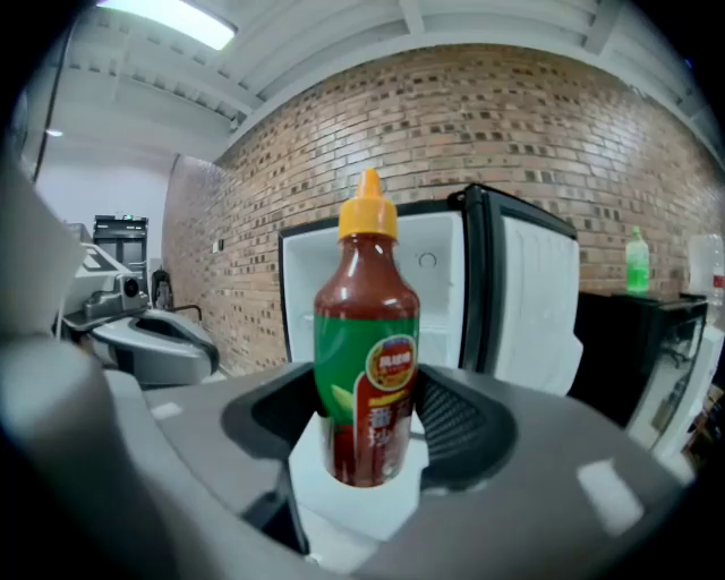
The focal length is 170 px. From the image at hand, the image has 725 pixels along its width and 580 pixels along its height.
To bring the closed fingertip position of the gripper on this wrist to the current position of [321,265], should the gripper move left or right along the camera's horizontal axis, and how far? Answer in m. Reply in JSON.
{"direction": "left", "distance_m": 0.124}

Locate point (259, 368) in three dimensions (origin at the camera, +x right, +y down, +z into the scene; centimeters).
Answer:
(-85.0, 68.3, 117.9)

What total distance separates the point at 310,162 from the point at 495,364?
1.097m

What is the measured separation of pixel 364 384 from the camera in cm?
6.5

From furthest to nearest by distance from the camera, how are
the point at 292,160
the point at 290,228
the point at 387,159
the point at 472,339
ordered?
the point at 292,160
the point at 387,159
the point at 290,228
the point at 472,339

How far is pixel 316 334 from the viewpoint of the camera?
0.076 metres

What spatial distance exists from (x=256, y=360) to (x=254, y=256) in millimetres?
828

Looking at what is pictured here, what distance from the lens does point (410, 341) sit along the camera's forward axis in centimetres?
7.1

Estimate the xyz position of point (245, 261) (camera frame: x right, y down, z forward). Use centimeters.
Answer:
(-88.7, -17.4, 111.4)

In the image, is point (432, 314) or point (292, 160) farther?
point (292, 160)

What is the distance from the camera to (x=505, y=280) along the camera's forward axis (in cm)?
18.0

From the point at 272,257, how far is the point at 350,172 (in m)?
0.668

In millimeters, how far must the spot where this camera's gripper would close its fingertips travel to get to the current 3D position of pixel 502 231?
226

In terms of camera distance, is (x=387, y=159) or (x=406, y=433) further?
(x=387, y=159)

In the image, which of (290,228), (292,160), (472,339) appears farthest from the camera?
(292,160)

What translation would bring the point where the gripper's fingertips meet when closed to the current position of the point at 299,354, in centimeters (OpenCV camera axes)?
(-16.8, 13.4, 31.8)

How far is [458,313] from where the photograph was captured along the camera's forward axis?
24.3cm

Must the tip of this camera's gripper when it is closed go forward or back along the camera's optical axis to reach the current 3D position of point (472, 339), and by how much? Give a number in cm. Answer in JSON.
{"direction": "forward", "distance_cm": 9.5}

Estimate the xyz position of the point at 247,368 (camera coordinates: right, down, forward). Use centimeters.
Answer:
(-105.8, 76.0, 127.5)

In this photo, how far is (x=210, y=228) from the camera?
1.417 meters

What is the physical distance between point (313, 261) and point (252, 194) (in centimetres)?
107.0

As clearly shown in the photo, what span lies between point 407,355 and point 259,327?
1.322 metres

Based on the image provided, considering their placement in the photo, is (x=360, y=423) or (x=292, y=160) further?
(x=292, y=160)

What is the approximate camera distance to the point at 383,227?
0.248 ft

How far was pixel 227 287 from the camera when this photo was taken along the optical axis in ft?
4.203

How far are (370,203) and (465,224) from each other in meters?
0.220

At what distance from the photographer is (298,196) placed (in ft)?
2.787
